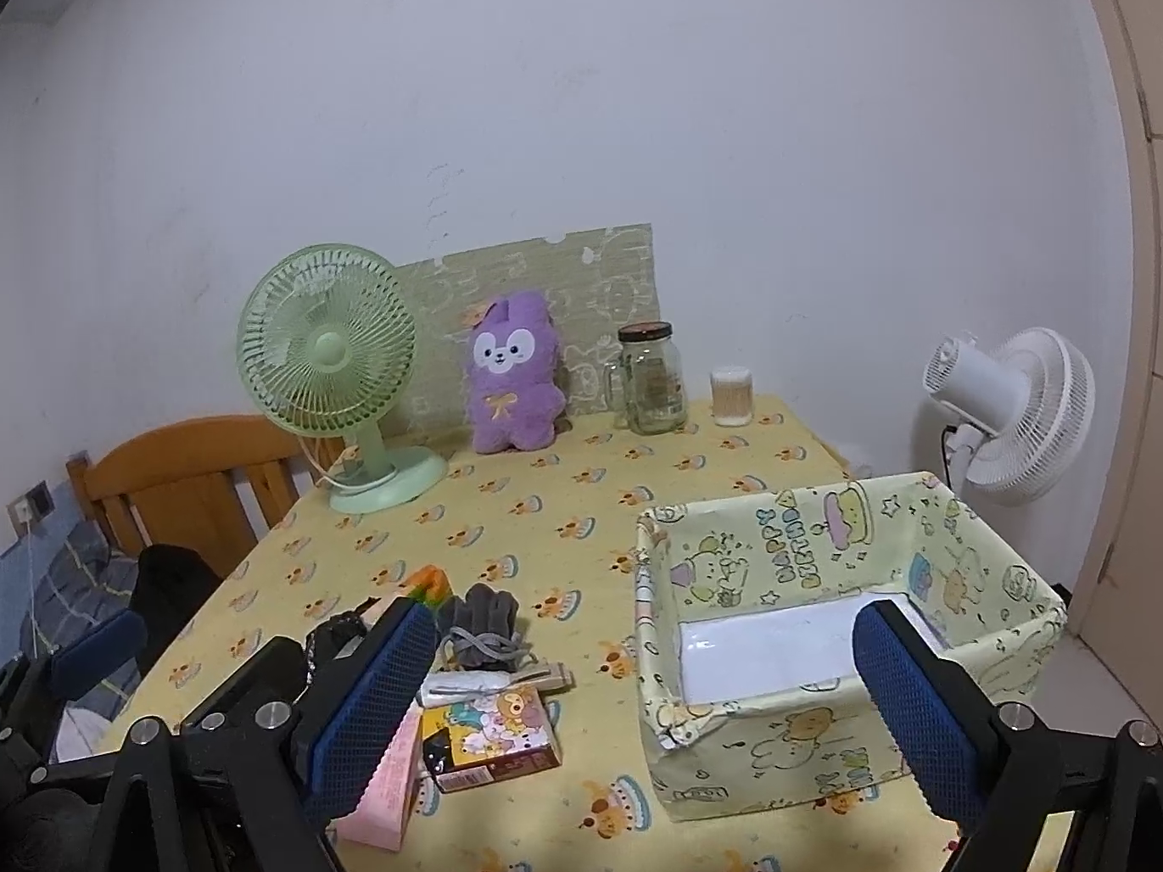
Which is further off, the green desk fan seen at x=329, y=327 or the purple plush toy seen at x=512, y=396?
the purple plush toy

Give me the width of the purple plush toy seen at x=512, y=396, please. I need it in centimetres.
11.9 centimetres

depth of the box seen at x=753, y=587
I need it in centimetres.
32.4 centimetres

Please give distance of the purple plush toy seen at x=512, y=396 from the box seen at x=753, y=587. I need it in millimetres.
461 millimetres

